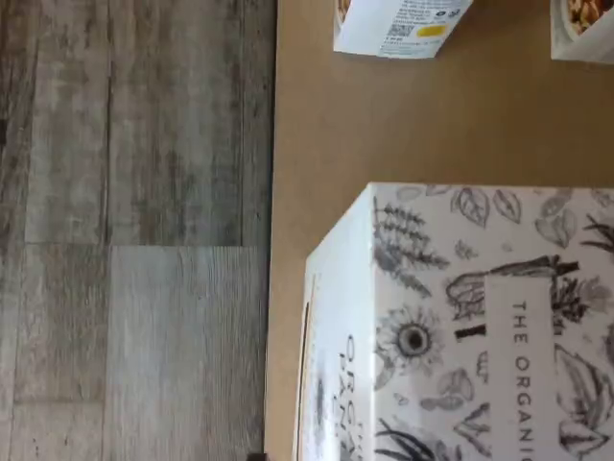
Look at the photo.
- What's the camera depth reading for the tan board at (383,125)? Use a full sentence.
- The camera's distance to the tan board at (383,125) comes out to 32.3 cm.
- what depth is the spot at pixel (91,424) at
Use a full sentence.
- Along the camera's viewing axis, the spot at pixel (91,424) is 35.5 cm out.
- Could you figure out which of the spot at pixel (599,362) and the spot at pixel (188,388) is farther away? Use a full sentence.
- Between the spot at pixel (599,362) and the spot at pixel (188,388), the object deeper in the scene is the spot at pixel (188,388).
- how far between the spot at pixel (421,81) and the tan board at (383,125)
Use a full sentence.
- From the spot at pixel (421,81) to the tan board at (383,125) it is 3.4 cm.
